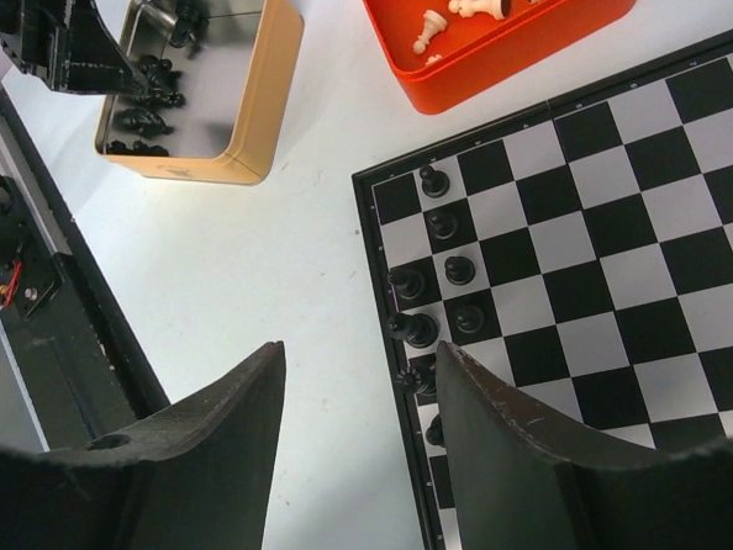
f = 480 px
If the board at pixel (600,202) were pushed a little toward the left edge of the frame, would it get farther from the centre? no
Suppose someone pokes the board at pixel (600,202) so it slides right in the picture; does it go toward the centre or away from the centre of the frame? away from the centre
